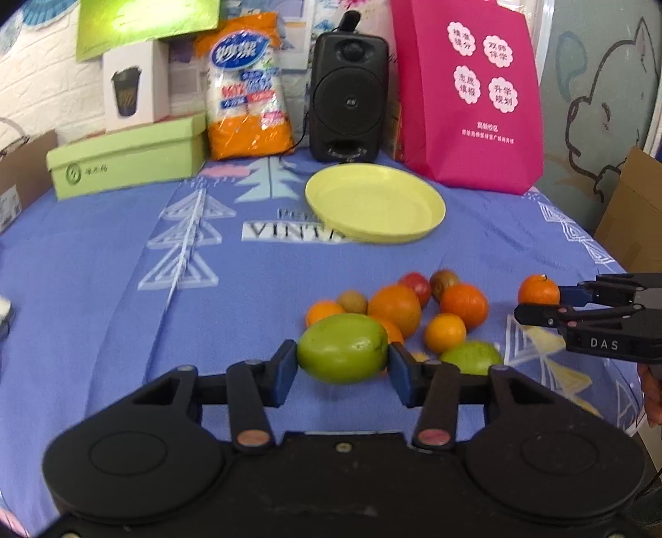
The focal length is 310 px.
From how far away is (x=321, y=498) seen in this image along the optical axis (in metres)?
0.044

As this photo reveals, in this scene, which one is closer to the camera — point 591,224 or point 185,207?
point 185,207

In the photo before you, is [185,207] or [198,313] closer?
[198,313]

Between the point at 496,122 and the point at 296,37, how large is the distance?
423mm

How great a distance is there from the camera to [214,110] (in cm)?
44.5

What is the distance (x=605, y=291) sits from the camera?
212 mm

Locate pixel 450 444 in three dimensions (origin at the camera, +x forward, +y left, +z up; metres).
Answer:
(0.057, -0.024, -0.037)

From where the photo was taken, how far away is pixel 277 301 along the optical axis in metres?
0.249

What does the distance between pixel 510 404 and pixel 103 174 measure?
0.569m

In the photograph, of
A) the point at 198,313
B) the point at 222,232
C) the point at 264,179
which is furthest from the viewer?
the point at 264,179

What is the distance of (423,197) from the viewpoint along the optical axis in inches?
16.86

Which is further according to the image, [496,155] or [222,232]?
[496,155]

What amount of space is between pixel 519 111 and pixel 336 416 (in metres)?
0.643

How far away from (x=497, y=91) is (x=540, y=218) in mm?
264

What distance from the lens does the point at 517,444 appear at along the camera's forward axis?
5.2cm

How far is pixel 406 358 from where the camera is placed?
113mm

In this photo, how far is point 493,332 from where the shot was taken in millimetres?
248

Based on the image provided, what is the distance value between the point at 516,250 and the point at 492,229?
0.187 feet

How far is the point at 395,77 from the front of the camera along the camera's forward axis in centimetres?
51.7

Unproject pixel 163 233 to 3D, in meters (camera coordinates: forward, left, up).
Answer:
(0.300, 0.198, 0.046)

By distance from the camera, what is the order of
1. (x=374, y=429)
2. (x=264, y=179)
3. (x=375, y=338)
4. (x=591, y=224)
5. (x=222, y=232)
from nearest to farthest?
1. (x=375, y=338)
2. (x=374, y=429)
3. (x=222, y=232)
4. (x=264, y=179)
5. (x=591, y=224)

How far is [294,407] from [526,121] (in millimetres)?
663

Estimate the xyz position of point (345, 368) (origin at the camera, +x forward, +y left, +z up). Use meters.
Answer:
(0.132, -0.002, -0.041)
